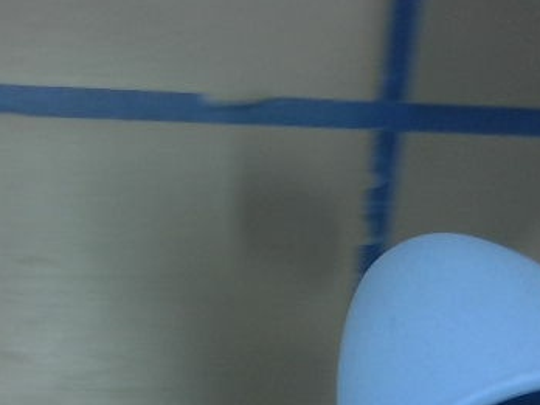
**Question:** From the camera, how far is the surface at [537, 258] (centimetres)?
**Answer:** 28.8 centimetres

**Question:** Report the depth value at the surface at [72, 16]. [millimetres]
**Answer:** 249 millimetres

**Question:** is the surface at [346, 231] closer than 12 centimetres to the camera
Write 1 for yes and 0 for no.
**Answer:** 0

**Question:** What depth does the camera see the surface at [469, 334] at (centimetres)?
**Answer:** 13.1 centimetres

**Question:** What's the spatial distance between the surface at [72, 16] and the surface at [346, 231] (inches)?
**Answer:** 4.9 inches

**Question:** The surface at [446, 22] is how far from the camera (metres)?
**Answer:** 0.262 metres

